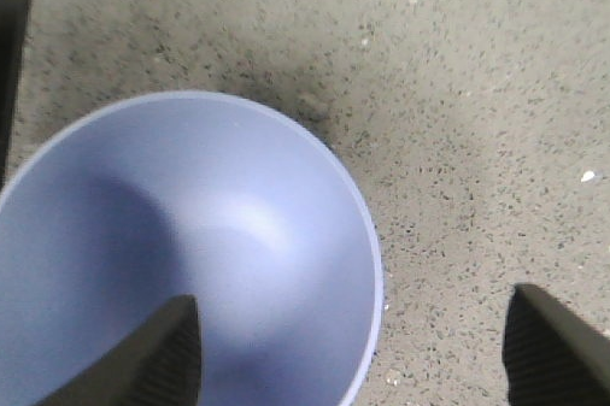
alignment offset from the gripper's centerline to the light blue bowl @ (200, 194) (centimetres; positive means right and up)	[-7.0, -3.3]
